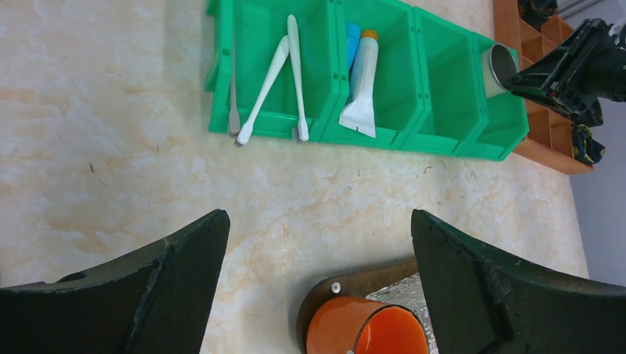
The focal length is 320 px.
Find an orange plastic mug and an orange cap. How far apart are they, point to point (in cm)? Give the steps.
Orange plastic mug: at (342, 332), depth ≈ 27.0 cm
Orange cap: at (370, 33), depth ≈ 42.6 cm
Gap across the image ≈ 32.9 cm
Depth gap = 42.6 - 27.0 = 15.6 cm
Straight-line distance = √(gap across the image² + depth gap²) = √(32.9² + 15.6²) = 36.4 cm
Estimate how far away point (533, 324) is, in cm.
6.4
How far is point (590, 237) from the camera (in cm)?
71.8
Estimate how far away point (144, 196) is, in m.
0.293
